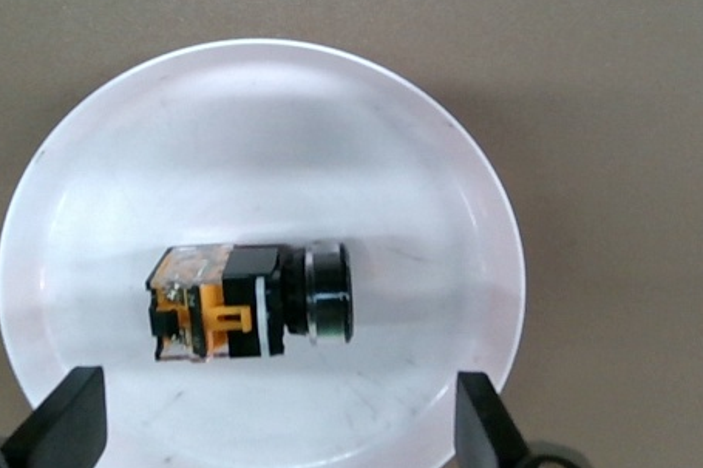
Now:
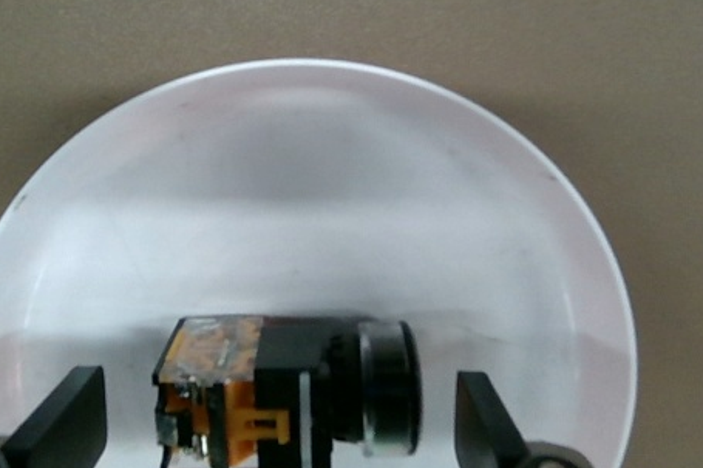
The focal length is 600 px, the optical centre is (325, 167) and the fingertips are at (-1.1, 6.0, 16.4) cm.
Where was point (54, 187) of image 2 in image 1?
[64, 146]
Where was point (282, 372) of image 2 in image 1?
[244, 279]
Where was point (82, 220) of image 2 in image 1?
[87, 172]
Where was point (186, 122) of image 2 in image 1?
[166, 92]
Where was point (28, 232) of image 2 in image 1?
[46, 182]
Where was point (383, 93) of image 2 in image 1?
[320, 65]
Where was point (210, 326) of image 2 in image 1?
[192, 252]
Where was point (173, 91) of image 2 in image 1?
[154, 67]
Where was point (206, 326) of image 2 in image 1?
[188, 252]
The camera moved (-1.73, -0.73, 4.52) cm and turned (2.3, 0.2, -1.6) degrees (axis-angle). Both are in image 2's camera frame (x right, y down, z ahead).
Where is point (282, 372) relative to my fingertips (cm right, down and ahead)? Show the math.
Same point in image 1: (244, 279)
Lens distortion: small
Without the rotation = (244, 279) rotated by (-2.3, -0.2, 1.6) degrees = (238, 302)
Shift in y = 302 - 372 = -70 px
Pixels from centre = 302 - 167 = 135 px
Depth = (focal length × move down - pixels from centre × move ahead) / shift = (600 × (-0.73) - 135 × 4.52) / (-70) = (-438 - 610.2) / (-70) = -1048.2 / (-70) = 15.0 cm
Right of the camera = (x - centre x) × depth / focal length = (282 - 325) × 15.0 / 600 = -1.1 cm
Down from the camera = (y - centre y) × depth / focal length = (372 - 167) × 15.0 / 600 = 5.1 cm
From the fingertips = (right, down, depth) - fingertips = (-1.1, 5.1, 15.0) - (-1.1, 6.0, 16.4) = (0.0, -0.9, -1.4) cm
Between the fingers? yes
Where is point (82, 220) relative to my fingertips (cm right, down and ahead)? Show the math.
Same point in image 1: (87, 172)
Lens distortion: small
Without the rotation = (87, 172) rotated by (-2.3, -0.2, 1.6) degrees = (84, 189)
Shift in y = 189 - 220 = -31 px
Pixels from centre = 189 - 167 = 22 px
Depth = (focal length × move down - pixels from centre × move ahead) / shift = (600 × (-0.73) - 22 × 4.52) / (-31) = (-438 - 99.44) / (-31) = -537.44 / (-31) = 17.3 cm
Right of the camera = (x - centre x) × depth / focal length = (82 - 325) × 17.3 / 600 = -7.0 cm
Down from the camera = (y - centre y) × depth / focal length = (220 - 167) × 17.3 / 600 = 1.5 cm
From the fingertips = (right, down, depth) - fingertips = (-7.0, 1.5, 17.3) - (-1.1, 6.0, 16.4) = (-5.9, -4.5, 0.9) cm
Between the fingers? no
